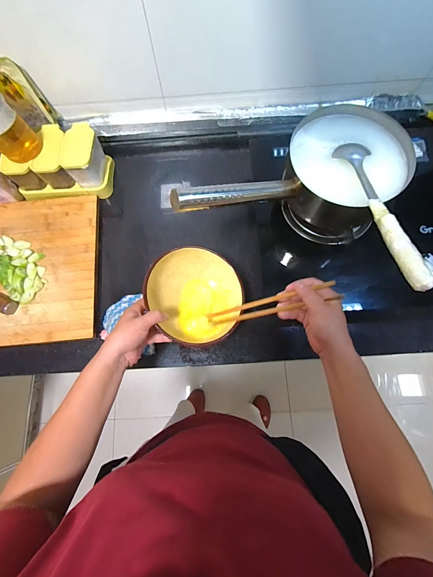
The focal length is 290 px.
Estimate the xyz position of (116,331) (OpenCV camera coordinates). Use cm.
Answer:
(-14.8, 6.3, 42.1)

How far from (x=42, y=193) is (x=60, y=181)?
0.057 metres

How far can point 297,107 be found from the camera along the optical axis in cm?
67.3

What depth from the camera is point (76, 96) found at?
0.653 m

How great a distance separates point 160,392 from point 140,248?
30.83 inches

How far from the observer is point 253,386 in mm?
1249

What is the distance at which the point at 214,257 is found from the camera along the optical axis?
537 millimetres

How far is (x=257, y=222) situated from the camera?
648 millimetres

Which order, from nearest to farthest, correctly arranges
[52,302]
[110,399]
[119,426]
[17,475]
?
1. [17,475]
2. [110,399]
3. [52,302]
4. [119,426]

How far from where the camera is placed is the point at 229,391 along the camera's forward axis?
1.232 m

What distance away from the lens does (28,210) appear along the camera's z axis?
65.4 centimetres

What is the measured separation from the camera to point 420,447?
1.366 m

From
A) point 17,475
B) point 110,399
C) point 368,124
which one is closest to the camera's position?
point 17,475

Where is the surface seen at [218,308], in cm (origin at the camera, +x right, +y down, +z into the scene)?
(0.3, 3.7, 54.6)

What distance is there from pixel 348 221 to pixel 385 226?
0.124m

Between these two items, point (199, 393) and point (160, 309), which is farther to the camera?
point (199, 393)

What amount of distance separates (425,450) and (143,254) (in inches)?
61.13

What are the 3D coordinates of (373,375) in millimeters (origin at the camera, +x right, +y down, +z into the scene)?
(902, 499, 1671)

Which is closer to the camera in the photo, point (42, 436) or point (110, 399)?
point (42, 436)

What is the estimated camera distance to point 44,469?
1.100 feet

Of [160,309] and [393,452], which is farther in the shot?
[160,309]

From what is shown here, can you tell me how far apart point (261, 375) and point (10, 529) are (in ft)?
3.506

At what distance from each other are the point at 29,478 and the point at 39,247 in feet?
1.520
